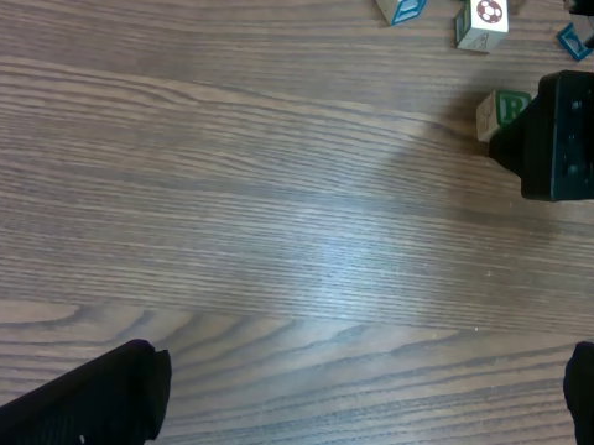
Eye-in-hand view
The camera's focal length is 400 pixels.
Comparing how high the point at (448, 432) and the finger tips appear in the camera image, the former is lower.
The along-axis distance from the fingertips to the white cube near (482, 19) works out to 0.27 m.
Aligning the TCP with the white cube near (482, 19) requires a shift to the right.
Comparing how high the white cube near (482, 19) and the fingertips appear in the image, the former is higher.
